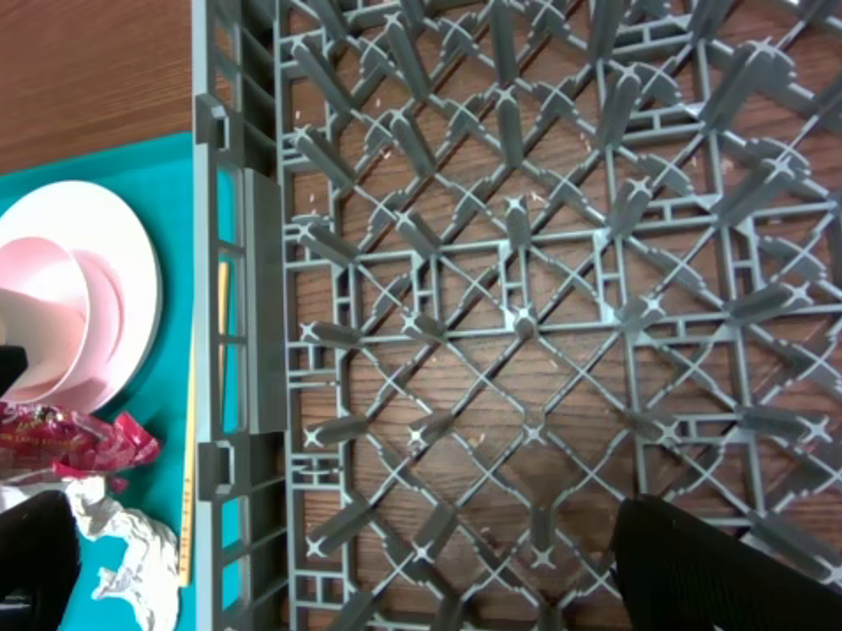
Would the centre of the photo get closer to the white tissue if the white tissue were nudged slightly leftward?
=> No
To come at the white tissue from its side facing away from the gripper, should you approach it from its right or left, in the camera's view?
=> Left
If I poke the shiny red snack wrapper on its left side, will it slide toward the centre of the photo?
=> Yes
